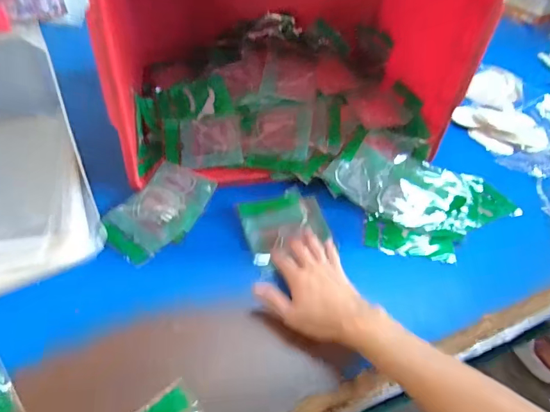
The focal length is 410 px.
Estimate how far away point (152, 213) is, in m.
0.619
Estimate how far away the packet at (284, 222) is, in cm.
62.9
